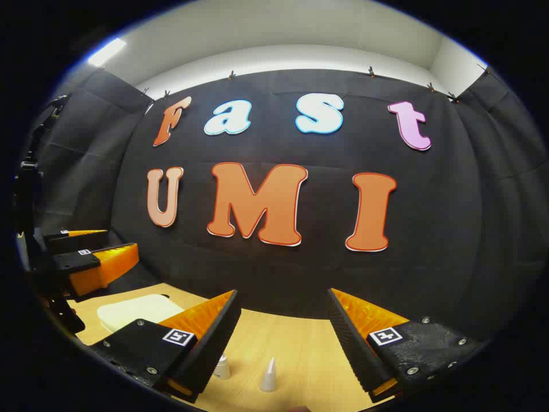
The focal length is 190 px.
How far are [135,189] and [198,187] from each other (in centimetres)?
49.3

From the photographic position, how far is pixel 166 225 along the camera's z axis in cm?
73.6

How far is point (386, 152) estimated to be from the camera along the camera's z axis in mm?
547

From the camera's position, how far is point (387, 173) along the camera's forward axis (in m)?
0.54

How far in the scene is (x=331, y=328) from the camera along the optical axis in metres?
0.53

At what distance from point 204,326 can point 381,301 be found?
703 millimetres

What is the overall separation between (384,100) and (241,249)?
2.979ft

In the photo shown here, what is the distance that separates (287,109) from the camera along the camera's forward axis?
0.65 meters

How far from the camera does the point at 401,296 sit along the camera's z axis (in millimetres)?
495

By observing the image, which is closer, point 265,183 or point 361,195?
point 361,195

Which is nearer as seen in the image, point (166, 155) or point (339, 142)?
point (339, 142)

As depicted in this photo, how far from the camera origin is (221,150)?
2.297 feet

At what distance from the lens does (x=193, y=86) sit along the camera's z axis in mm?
828

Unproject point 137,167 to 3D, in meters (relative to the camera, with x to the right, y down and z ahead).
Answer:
(-0.802, -0.257, 0.832)

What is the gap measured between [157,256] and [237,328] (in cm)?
55.0

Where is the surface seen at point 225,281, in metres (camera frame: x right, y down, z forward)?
(-0.202, 0.345, 0.664)

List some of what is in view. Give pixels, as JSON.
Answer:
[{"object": "small white cone-topped tube", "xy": [269, 376]}]
